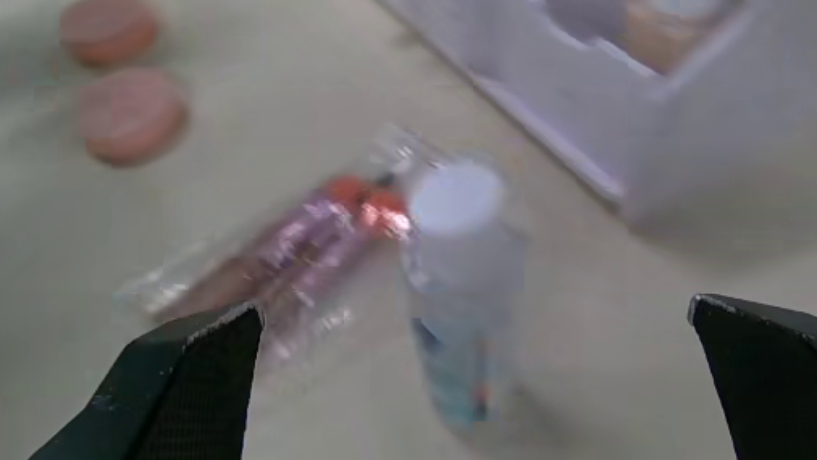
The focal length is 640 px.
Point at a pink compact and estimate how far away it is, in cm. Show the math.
Position in the image: (133, 112)
Endpoints: (83, 136), (181, 95)
Size in pixels = sqrt((181 - 83)**2 + (136 - 95)**2) = 106 px
Physical size ~ 5.0 cm
Depth = focal length * physical size / size in pixels = 640 * 5.0 / 106 = 30.2 cm
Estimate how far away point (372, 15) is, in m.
0.358
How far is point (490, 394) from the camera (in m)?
0.191
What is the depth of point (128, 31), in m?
0.356
